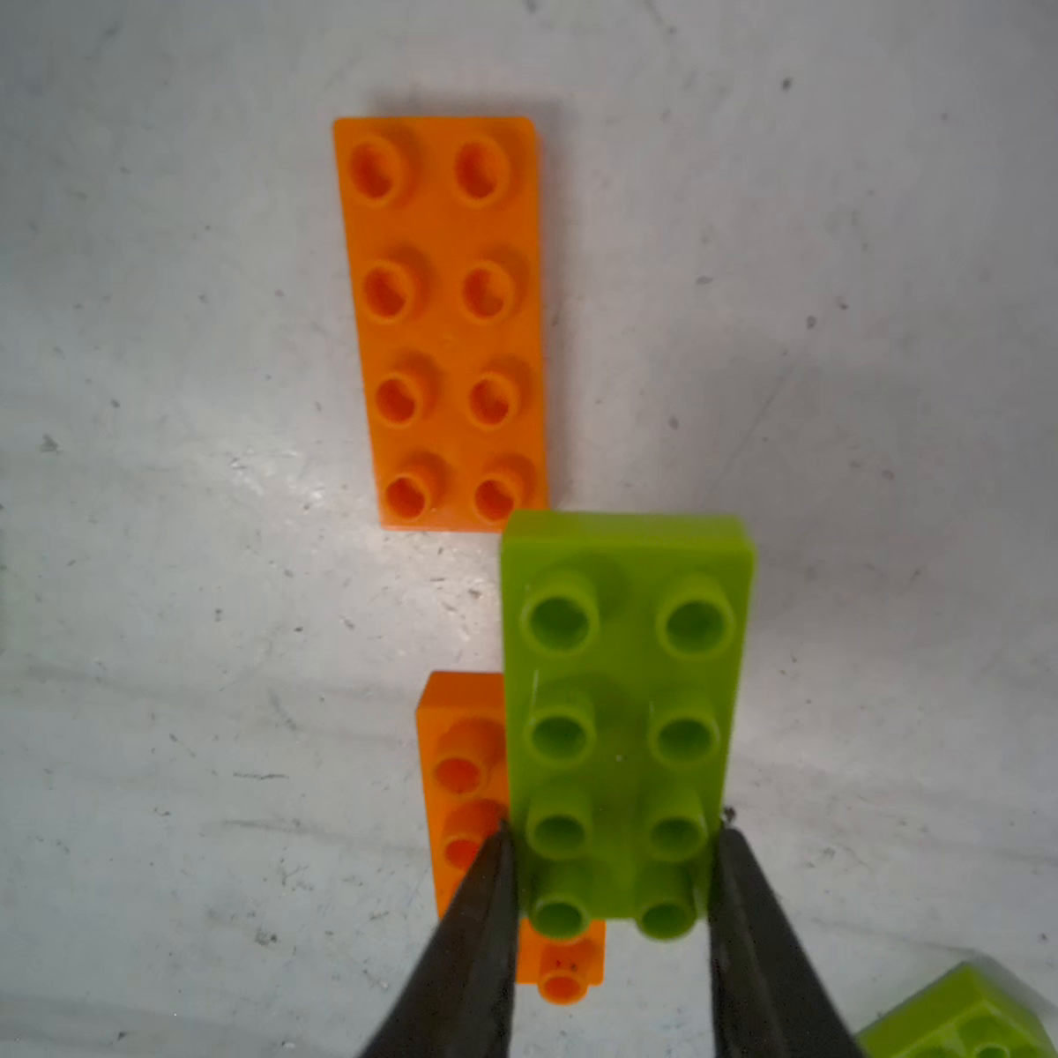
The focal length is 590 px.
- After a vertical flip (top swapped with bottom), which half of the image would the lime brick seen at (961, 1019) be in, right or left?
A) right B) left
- A) right
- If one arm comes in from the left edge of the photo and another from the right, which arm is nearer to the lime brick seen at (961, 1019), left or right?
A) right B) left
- A) right
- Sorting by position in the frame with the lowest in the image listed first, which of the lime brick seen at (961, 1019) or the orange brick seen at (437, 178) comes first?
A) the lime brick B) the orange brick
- A) the lime brick
